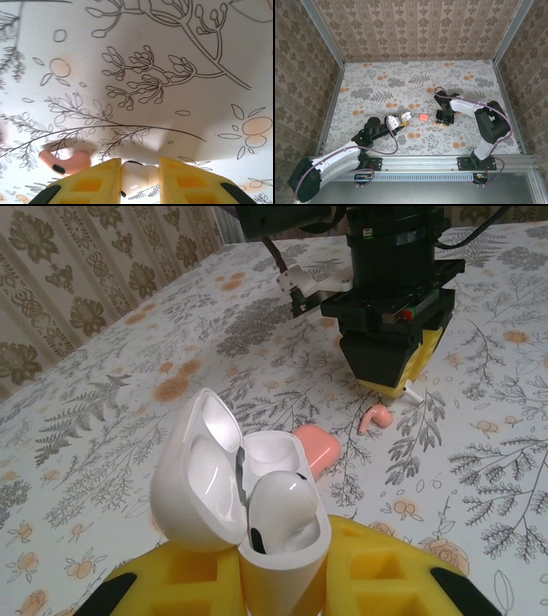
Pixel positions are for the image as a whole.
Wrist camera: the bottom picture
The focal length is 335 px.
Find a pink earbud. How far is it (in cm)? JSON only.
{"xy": [375, 419], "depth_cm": 28.3}
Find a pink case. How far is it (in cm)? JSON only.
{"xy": [315, 448], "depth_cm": 25.9}
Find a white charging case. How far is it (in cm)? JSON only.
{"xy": [199, 500], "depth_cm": 6.0}
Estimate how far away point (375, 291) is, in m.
0.237
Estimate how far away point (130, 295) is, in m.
0.664
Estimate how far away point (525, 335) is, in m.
0.324
